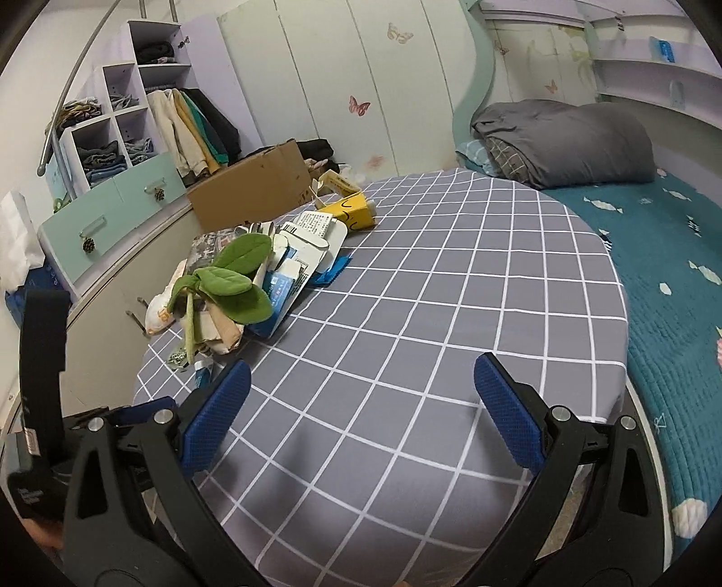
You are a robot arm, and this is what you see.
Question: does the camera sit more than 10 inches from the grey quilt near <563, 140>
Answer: Yes

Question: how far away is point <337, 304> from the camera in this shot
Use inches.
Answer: I'd estimate 9.5 inches.

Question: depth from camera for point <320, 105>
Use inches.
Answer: It's about 53.5 inches away.

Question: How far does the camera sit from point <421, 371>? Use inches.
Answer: 6.3 inches or so.

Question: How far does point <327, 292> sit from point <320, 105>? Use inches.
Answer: Roughly 59.0 inches.

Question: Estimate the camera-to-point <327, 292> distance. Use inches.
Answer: Depth: 10.4 inches.

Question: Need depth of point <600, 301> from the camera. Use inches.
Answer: 5.7 inches from the camera.

